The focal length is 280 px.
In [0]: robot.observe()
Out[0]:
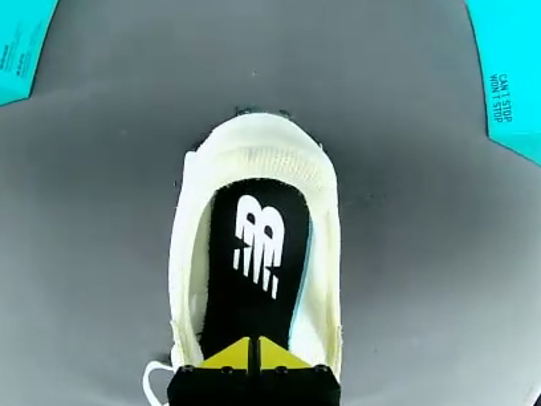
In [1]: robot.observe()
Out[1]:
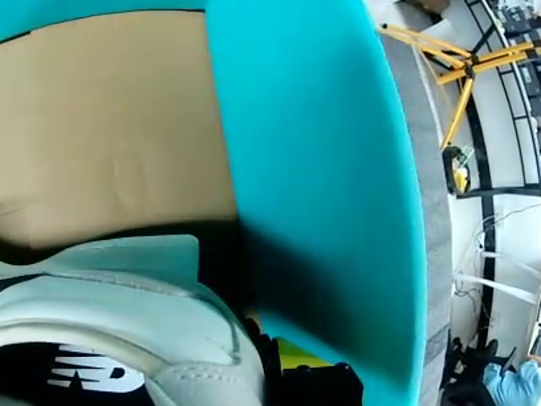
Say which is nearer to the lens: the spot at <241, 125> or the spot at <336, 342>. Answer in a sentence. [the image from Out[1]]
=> Out of the spot at <241, 125> and the spot at <336, 342>, closest to the camera is the spot at <336, 342>.
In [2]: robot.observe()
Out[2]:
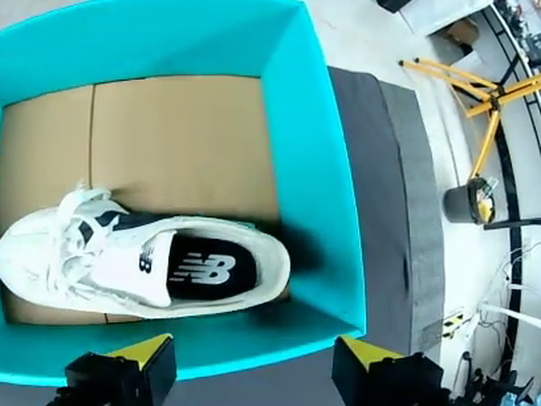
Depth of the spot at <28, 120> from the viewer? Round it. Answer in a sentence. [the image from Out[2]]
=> The spot at <28, 120> is at a depth of 9 inches.
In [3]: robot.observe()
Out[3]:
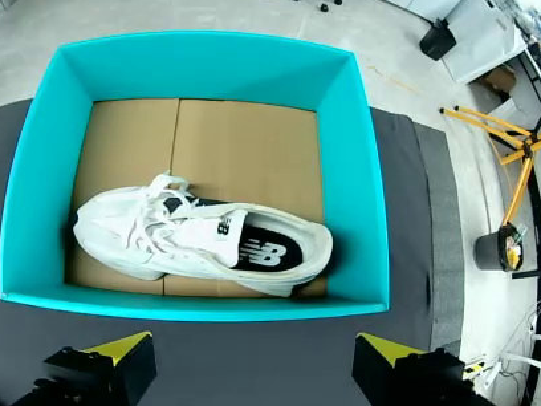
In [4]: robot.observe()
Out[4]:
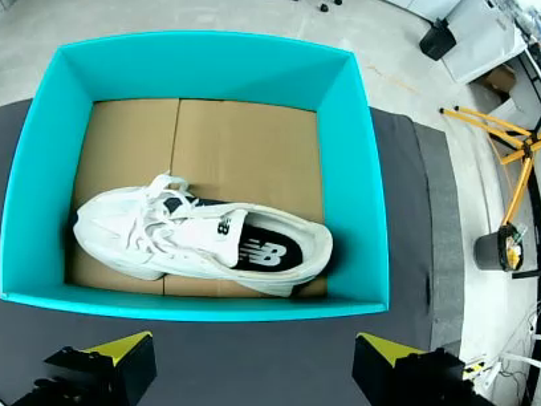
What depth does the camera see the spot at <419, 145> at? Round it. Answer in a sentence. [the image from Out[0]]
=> The scene depth at the spot at <419, 145> is 8 inches.
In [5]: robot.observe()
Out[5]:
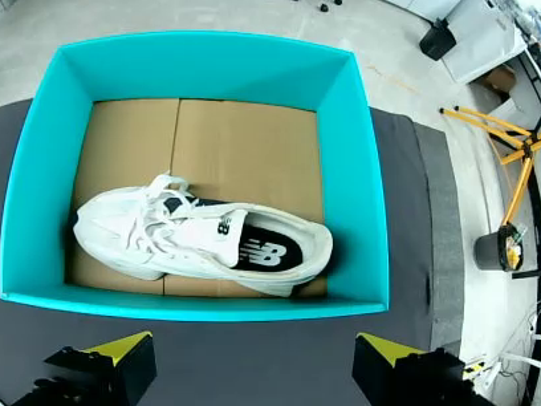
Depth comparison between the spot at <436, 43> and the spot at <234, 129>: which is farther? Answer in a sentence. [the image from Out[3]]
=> Checking the spot at <436, 43> against the spot at <234, 129>, the farther from the camera turns out to be the spot at <436, 43>.
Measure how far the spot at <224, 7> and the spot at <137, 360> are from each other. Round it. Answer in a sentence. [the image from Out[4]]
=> Going straight from the spot at <224, 7> to the spot at <137, 360> covers 78 inches.
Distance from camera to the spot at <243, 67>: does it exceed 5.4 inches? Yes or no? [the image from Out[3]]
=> yes
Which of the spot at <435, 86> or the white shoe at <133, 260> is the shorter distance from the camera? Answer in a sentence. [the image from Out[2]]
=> Measured from the camera, the closer of the spot at <435, 86> and the white shoe at <133, 260> is the white shoe at <133, 260>.
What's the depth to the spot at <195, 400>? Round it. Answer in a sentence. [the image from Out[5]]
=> The camera's distance to the spot at <195, 400> comes out to 11 inches.
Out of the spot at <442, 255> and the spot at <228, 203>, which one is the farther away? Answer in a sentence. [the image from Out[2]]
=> Of the spot at <442, 255> and the spot at <228, 203>, the more distant from the viewpoint is the spot at <442, 255>.
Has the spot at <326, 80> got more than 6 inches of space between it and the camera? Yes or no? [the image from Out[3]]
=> yes
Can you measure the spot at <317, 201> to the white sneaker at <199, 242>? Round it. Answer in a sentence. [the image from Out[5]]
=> The straight-line distance between the spot at <317, 201> and the white sneaker at <199, 242> is 8 inches.
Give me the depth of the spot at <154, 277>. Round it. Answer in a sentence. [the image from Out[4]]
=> The distance between the lens and the spot at <154, 277> is 12 inches.
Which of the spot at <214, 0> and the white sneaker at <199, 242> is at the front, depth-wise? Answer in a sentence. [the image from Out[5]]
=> Comparing the spot at <214, 0> with the white sneaker at <199, 242>, the nearer to the camera is the white sneaker at <199, 242>.
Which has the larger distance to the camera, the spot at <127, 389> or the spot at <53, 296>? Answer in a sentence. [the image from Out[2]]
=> Between the spot at <127, 389> and the spot at <53, 296>, the more distant from the lens is the spot at <53, 296>.
